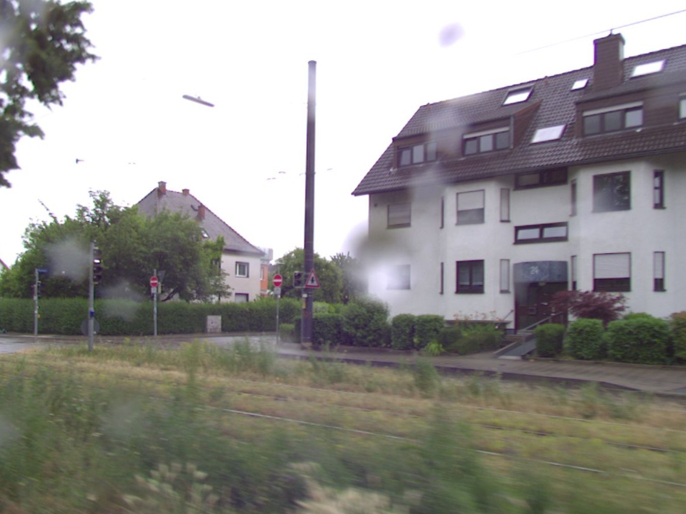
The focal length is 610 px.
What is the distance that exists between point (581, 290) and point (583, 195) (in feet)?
12.3

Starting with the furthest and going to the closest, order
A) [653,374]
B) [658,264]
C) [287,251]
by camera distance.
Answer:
1. [287,251]
2. [658,264]
3. [653,374]

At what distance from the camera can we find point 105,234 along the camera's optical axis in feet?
113

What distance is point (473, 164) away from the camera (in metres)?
25.9

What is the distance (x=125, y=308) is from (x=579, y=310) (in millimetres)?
23894

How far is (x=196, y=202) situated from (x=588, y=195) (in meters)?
42.2

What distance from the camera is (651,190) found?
21.9 m

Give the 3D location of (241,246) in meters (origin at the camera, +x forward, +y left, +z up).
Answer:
(57.35, 9.69, 0.97)

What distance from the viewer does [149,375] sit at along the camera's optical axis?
1332cm

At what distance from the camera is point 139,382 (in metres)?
12.0

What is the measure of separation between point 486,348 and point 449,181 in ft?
23.4

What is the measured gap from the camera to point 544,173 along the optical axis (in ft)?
92.3

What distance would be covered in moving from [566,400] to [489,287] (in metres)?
15.0

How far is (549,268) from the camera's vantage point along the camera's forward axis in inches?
925

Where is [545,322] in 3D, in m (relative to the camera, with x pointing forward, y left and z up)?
(19.46, -6.20, -2.00)

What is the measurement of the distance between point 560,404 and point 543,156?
16063 mm

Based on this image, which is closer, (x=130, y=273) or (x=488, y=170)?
(x=488, y=170)

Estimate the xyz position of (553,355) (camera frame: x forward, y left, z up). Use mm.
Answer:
(19164, -6385, -2956)

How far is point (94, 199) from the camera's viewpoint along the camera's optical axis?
120 feet

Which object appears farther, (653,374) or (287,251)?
(287,251)

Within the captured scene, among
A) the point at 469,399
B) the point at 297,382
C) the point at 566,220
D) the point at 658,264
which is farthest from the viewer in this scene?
the point at 566,220

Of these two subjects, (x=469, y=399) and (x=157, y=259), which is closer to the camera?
(x=469, y=399)

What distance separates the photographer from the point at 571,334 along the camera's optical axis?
20855 mm
